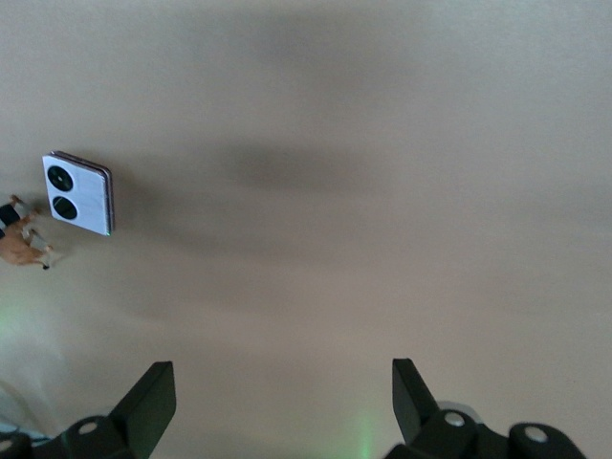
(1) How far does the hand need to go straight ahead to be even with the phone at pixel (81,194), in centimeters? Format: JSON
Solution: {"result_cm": 26.5}
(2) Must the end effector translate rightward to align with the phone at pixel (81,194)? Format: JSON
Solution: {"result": false}
